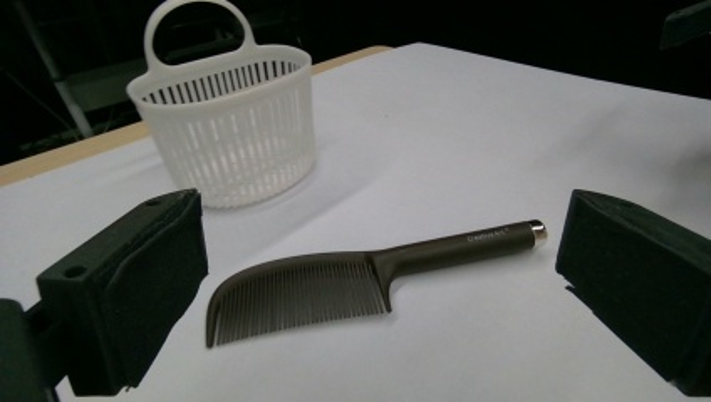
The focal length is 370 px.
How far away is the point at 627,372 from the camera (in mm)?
184

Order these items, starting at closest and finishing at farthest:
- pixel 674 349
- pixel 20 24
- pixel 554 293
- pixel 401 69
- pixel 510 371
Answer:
pixel 674 349
pixel 510 371
pixel 554 293
pixel 401 69
pixel 20 24

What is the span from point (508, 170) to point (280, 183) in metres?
0.20

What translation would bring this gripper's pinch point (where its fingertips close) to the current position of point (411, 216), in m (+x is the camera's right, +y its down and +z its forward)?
(0.033, 0.010, 0.171)

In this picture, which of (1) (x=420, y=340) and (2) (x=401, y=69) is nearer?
(1) (x=420, y=340)

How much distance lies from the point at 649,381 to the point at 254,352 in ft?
0.66

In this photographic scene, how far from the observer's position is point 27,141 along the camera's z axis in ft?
5.18

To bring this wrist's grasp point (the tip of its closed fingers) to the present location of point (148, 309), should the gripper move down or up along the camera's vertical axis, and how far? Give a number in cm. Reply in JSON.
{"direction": "down", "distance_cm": 1.9}

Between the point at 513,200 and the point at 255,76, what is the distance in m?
0.26

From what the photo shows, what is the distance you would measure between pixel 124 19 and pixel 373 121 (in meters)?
1.69

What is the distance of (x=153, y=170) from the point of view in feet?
1.14

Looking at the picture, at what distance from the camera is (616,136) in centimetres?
37.6

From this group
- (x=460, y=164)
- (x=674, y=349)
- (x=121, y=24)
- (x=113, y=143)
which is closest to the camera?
(x=674, y=349)

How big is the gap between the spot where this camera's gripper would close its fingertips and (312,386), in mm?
119

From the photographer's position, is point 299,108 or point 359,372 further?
point 299,108

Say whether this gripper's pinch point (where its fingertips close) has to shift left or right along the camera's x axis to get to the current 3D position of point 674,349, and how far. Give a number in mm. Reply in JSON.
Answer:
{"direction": "right", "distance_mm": 46}

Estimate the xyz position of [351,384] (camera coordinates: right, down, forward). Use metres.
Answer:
(-0.002, 0.092, 0.182)

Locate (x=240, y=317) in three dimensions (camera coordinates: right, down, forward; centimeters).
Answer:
(-6.7, 6.8, 21.1)

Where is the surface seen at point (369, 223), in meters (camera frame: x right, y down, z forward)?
(0.011, 0.017, 0.277)

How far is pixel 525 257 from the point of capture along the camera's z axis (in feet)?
0.81

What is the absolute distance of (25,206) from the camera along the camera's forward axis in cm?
30.5

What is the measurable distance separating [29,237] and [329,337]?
0.25 metres

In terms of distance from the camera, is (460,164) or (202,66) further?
(460,164)

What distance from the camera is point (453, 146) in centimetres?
36.6

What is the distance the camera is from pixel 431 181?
32.0 centimetres

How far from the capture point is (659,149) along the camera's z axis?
35.2cm

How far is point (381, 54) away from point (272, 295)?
1.656ft
